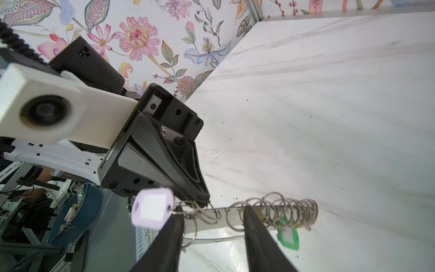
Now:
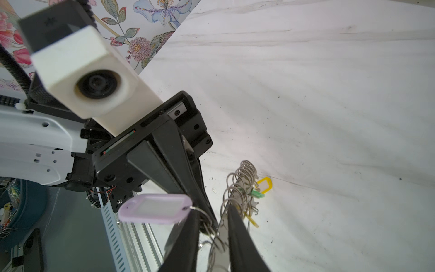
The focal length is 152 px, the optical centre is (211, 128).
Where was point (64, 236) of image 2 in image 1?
[104, 240]
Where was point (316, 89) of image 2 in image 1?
[356, 107]
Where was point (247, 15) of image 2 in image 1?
[278, 48]
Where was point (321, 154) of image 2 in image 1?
[367, 179]
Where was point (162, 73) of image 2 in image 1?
[200, 102]
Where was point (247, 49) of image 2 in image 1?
[278, 75]
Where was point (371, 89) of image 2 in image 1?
[434, 102]
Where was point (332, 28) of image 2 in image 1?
[371, 47]
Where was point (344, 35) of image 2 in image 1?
[388, 51]
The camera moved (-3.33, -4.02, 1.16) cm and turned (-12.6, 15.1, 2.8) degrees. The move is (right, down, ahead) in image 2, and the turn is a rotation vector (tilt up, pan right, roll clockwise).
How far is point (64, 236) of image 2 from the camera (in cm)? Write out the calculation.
Match in image 1: (104, 240)
Lens distortion: small, but non-square pixels can throw off triangulation
Depth by eye ~ 48.2 cm
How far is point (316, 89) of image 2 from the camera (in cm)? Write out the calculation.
Match in image 1: (356, 107)
Lens distortion: small
Without the rotation = (356, 107) rotated by (12.6, -15.1, -2.8) degrees = (297, 73)
Disparity in x = 297 - 316 = -19 px
Pixels from centre = 297 - 211 = 86 px
Depth = (focal length * move right - pixels from centre * move ahead) / disparity = (152 * (-3.33) - 86 * 1.16) / (-19) = (-506.16 - 99.76) / (-19) = -605.92 / (-19) = 31.9 cm
